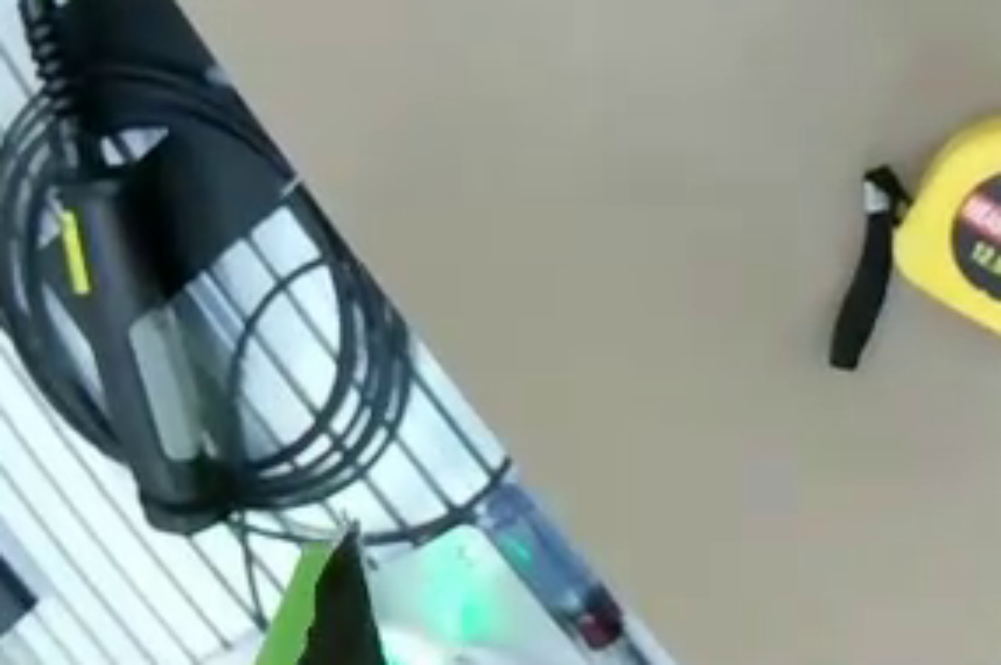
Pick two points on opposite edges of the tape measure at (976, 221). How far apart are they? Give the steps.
Actual size ≈ 5.6 cm
Endpoints: (973, 128), (980, 324)
Size in pixels = √((980 − 973)² + (324 − 128)²) = 196 px
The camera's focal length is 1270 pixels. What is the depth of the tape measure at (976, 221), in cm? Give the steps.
Distance from the camera = focal length × actual size ÷ size in pixels = 1270 × 5.6 ÷ 196 = 36.3 cm
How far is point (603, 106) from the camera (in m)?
0.37
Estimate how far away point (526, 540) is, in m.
0.58
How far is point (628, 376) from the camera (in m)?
0.39
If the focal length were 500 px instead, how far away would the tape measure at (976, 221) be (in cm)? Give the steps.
Distance from the camera = focal length × actual size ÷ size in pixels = 500 × 5.6 ÷ 196 = 14.3 cm
